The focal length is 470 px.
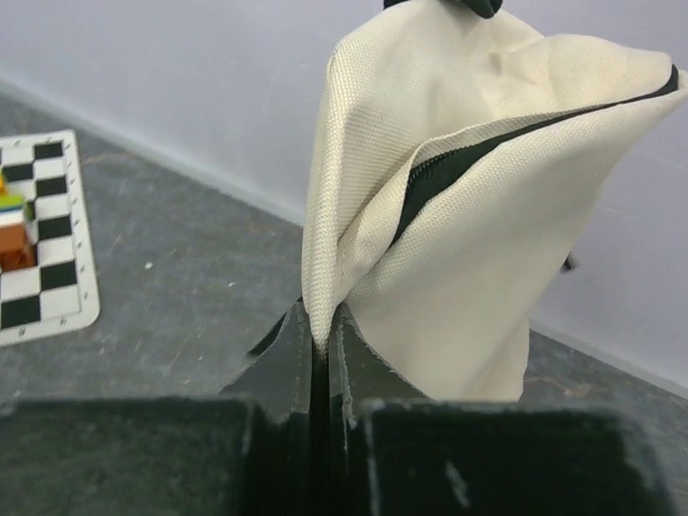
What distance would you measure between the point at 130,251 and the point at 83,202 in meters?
0.102

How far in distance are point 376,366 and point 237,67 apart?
1.634 feet

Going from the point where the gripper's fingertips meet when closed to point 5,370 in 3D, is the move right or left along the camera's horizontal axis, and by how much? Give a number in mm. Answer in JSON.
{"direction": "left", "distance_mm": 314}

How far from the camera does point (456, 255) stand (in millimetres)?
151

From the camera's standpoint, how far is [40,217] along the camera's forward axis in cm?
54.3

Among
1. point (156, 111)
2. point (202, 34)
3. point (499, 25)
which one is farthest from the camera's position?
point (156, 111)

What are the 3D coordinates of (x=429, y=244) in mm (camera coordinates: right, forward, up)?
(25, 138, 4)

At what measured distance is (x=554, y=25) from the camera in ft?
1.210

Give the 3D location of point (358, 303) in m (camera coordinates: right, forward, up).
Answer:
(0.004, 0.143, -0.014)

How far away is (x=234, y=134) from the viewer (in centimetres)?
58.2

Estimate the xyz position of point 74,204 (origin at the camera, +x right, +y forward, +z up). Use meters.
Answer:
(-0.335, 0.564, 0.066)

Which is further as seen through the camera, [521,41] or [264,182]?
[264,182]

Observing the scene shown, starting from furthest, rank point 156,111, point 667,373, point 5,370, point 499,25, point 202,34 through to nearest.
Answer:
point 156,111 → point 667,373 → point 202,34 → point 5,370 → point 499,25

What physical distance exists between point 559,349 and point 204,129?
20.22 inches

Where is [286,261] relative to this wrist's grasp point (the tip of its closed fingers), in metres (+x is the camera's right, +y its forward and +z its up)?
(-0.063, 0.415, 0.013)

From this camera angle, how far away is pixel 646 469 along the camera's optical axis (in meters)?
0.032

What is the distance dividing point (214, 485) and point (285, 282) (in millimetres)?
519

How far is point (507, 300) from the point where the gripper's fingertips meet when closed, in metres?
0.081

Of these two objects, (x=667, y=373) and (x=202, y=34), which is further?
(x=667, y=373)

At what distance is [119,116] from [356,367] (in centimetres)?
67.6

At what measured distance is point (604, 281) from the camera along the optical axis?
50.5cm

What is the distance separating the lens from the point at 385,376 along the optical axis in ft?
0.286

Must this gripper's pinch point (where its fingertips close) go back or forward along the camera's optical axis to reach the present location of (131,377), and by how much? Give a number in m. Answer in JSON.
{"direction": "forward", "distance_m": 0.293}

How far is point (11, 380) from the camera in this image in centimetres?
42.1

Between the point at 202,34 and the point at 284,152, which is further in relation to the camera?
the point at 284,152

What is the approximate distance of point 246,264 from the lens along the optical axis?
551 millimetres

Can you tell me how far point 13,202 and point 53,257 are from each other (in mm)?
78
